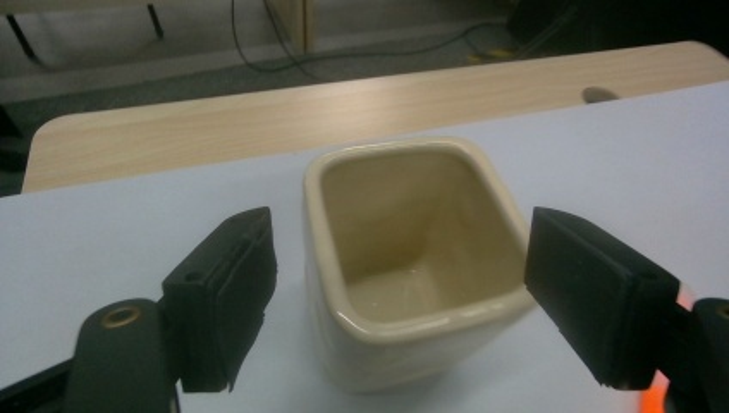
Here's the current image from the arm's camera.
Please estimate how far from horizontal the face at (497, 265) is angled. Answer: 90 degrees
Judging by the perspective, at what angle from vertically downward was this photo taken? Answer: 35 degrees
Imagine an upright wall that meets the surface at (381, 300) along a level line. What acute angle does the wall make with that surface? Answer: 89 degrees
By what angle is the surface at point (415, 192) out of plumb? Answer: 5 degrees
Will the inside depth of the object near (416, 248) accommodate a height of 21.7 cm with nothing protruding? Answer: no
